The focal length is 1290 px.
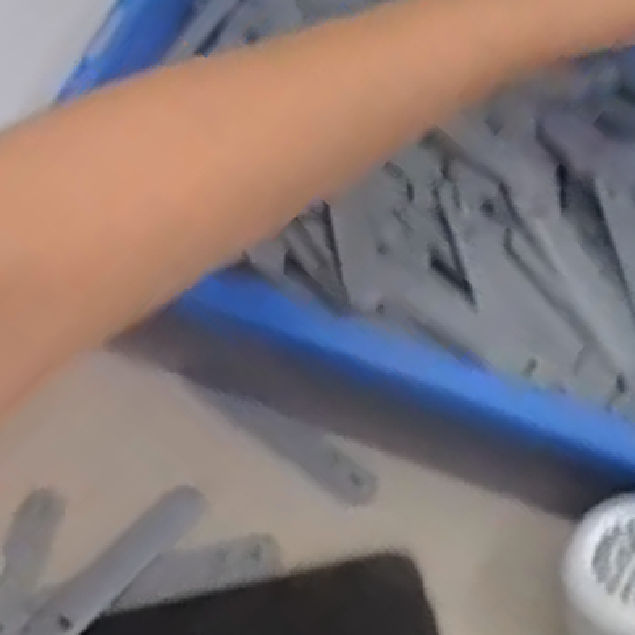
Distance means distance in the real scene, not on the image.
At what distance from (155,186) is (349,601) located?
196 mm

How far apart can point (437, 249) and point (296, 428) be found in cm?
9.6

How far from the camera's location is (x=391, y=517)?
20.50 inches

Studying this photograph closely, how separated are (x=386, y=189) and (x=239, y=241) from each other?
12.5cm

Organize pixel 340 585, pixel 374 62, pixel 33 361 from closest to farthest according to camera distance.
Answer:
pixel 33 361
pixel 374 62
pixel 340 585

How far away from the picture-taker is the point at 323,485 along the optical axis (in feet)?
1.717

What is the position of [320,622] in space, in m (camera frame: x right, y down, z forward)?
(0.001, 0.113, 0.482)

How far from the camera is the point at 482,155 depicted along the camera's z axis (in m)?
0.518

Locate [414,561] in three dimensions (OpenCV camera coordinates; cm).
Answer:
(3.8, 9.6, 51.2)

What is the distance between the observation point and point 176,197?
36.6cm

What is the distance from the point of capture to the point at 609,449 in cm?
45.2

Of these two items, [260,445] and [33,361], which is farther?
[260,445]

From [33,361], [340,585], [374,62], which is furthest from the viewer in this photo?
[340,585]

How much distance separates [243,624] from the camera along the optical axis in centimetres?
48.4

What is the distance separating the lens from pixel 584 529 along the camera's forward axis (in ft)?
1.529

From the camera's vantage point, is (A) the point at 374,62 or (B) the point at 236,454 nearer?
(A) the point at 374,62

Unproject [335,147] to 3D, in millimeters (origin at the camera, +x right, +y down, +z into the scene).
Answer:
(6, -53, 400)

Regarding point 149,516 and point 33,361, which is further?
point 149,516

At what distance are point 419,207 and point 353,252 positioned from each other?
3.4cm

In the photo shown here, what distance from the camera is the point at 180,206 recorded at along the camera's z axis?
0.367 metres

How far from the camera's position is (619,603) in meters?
0.451

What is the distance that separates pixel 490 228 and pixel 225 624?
0.183 m

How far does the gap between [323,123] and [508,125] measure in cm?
15.6
